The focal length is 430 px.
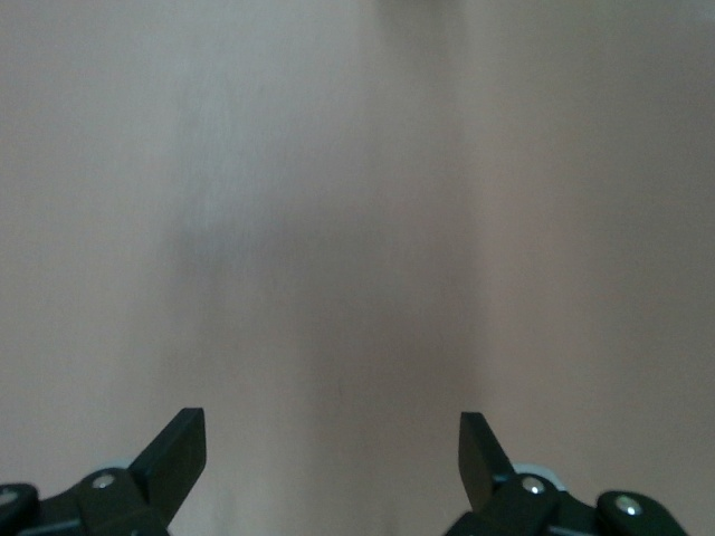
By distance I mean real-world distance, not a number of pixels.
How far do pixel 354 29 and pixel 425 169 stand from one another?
5.06 inches

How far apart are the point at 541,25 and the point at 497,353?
1.020 feet

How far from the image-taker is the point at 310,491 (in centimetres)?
25.8

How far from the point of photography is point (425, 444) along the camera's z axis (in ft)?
0.93

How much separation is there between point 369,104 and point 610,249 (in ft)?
0.76

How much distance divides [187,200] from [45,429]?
15.1 cm

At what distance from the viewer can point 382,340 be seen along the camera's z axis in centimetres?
29.1

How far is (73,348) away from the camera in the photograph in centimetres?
24.3

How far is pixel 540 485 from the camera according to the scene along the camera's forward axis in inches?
4.08

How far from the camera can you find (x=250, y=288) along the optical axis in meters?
0.28

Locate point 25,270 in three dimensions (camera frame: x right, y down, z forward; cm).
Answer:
(-19.2, -0.1, 24.6)

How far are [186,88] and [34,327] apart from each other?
179mm

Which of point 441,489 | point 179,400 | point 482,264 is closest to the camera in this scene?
point 179,400

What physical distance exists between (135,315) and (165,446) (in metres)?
0.16

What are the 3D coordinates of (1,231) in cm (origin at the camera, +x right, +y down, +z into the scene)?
(-20.7, -2.4, 24.7)

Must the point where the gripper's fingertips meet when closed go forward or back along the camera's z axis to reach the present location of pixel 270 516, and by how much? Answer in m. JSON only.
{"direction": "forward", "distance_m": 0.085}

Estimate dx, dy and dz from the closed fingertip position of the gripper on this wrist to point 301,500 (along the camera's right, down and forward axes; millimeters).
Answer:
(-25, 73, 91)

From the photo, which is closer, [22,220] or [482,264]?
[22,220]

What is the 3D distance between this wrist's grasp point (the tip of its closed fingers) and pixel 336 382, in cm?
11.3

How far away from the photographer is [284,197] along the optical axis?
29.6 centimetres

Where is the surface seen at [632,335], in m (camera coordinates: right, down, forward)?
(0.218, 0.050, 0.345)

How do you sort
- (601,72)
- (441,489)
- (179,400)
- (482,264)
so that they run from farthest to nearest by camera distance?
(601,72), (482,264), (441,489), (179,400)

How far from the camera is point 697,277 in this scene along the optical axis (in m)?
0.38

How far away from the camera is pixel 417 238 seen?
31.5 cm

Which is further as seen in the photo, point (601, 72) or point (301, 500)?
point (601, 72)

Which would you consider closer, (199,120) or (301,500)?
(301,500)

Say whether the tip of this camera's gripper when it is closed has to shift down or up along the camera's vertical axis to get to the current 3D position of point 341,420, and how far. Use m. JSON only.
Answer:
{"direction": "down", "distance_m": 0.031}
